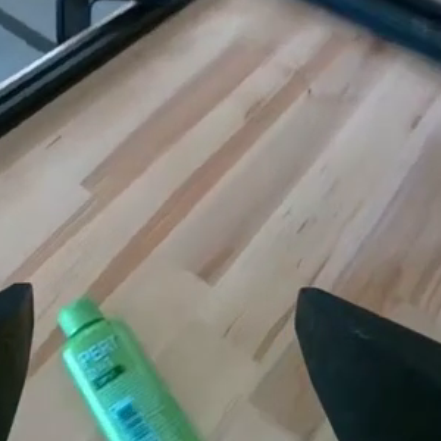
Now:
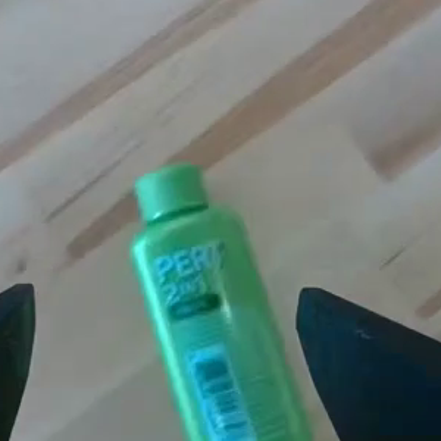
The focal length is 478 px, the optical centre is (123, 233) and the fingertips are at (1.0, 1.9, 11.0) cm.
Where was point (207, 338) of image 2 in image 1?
[120, 393]
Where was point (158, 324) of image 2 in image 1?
[86, 395]
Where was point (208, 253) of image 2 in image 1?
[109, 343]
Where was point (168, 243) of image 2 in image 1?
[83, 343]
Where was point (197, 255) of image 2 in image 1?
[103, 345]
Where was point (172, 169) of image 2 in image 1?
[78, 302]
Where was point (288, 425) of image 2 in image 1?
[183, 436]
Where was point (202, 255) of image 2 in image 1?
[105, 344]
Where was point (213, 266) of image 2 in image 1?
[114, 349]
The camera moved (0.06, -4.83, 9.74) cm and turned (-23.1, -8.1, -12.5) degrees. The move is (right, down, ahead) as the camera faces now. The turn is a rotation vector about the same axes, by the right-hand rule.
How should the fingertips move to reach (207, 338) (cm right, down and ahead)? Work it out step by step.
Same point in image 1: (120, 393)
Lens distortion: small
Corrected for the turn = (120, 393) rotated by (23.1, 8.1, 12.5) degrees = (174, 199)
Parallax in y = 199 - 338 = -139 px
Pixels from centre = 199 - 233 = -34 px
Depth = (focal length · move down - pixels from centre · move ahead) / parallax = (478 · (-4.83) - (-34) · 9.74) / (-139) = (-2308.74 - (-331.16)) / (-139) = -1977.58 / (-139) = 14.2 cm
Right of the camera = (x - centre x) · depth / focal length = (207 - 123) · 14.2 / 478 = 2.5 cm
Down from the camera = (y - centre y) · depth / focal length = (338 - 233) · 14.2 / 478 = 3.1 cm
From the fingertips = (right, down, depth) - fingertips = (2.5, 3.1, 14.2) - (1.0, 1.9, 11.0) = (1.5, 1.2, 3.2) cm
Between the fingers? no
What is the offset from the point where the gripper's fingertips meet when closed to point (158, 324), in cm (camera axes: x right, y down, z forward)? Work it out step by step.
Same point in image 1: (86, 395)
Lens distortion: small
Corrected for the turn = (86, 395) rotated by (23.1, 8.1, 12.5) degrees = (142, 193)
Parallax in y = 193 - 324 = -131 px
Pixels from centre = 193 - 233 = -40 px
Depth = (focal length · move down - pixels from centre · move ahead) / parallax = (478 · (-4.83) - (-40) · 9.74) / (-131) = (-2308.74 - (-389.6)) / (-131) = -1919.14 / (-131) = 14.6 cm
Right of the camera = (x - centre x) · depth / focal length = (158 - 123) · 14.6 / 478 = 1.1 cm
Down from the camera = (y - centre y) · depth / focal length = (324 - 233) · 14.6 / 478 = 2.8 cm
From the fingertips = (right, down, depth) - fingertips = (1.1, 2.8, 14.6) - (1.0, 1.9, 11.0) = (0.1, 0.9, 3.6) cm
Between the fingers? no
